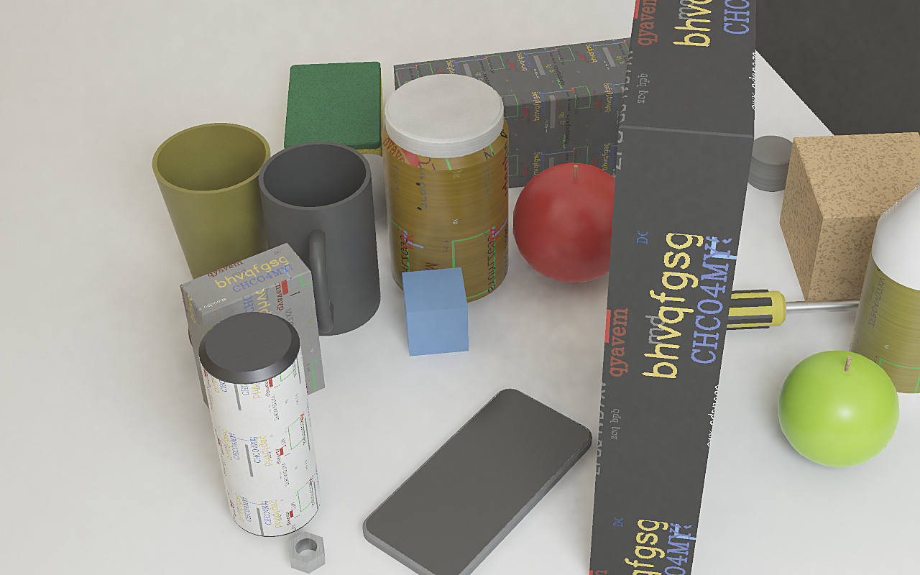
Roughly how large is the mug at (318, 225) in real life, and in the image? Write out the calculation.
Actual size ≈ 12.7 cm
Endpoints: (311, 141), (328, 335)
Size in the image = √((328 - 311)² + (335 - 141)²) = 195 px
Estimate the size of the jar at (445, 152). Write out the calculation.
Actual size ≈ 12.5 cm
Endpoints: (445, 74), (445, 268)
Size in the image = 268 - 74 = 194 px
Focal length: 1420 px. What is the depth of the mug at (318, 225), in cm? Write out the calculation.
Depth = focal length × actual size / size in the image = 1420 × 12.7 / 195 = 92.5 cm
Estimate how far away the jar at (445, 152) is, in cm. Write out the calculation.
Depth = focal length × actual size / size in the image = 1420 × 12.5 / 194 = 91.5 cm
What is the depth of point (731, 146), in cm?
58.2
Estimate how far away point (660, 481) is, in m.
0.726
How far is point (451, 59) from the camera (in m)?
1.046
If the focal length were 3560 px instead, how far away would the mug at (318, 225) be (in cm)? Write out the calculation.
Depth = focal length × actual size / size in the image = 3560 × 12.7 / 195 = 231.9 cm
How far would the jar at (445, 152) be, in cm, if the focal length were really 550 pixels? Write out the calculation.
Depth = focal length × actual size / size in the image = 550 × 12.5 / 194 = 35.4 cm
